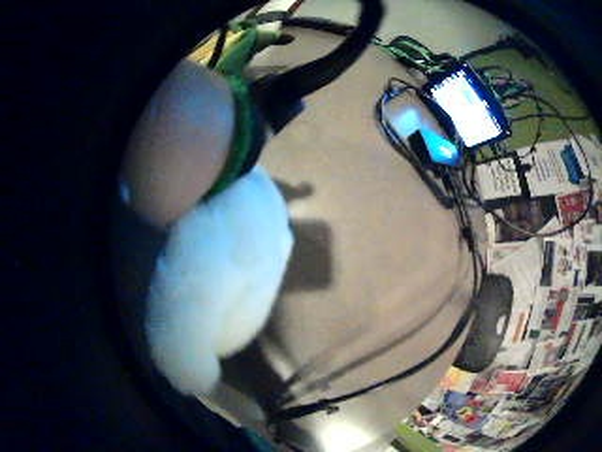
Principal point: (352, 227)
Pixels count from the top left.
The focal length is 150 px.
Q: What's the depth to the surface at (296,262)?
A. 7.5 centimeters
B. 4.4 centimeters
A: A
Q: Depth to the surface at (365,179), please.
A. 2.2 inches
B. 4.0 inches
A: B
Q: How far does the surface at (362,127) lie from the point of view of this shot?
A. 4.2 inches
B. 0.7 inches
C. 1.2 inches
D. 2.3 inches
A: A
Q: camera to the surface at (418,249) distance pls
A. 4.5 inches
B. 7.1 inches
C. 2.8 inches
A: A
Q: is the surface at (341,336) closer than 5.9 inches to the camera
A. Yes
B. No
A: A
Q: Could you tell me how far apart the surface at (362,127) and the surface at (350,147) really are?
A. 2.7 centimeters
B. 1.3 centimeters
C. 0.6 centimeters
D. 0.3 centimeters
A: A
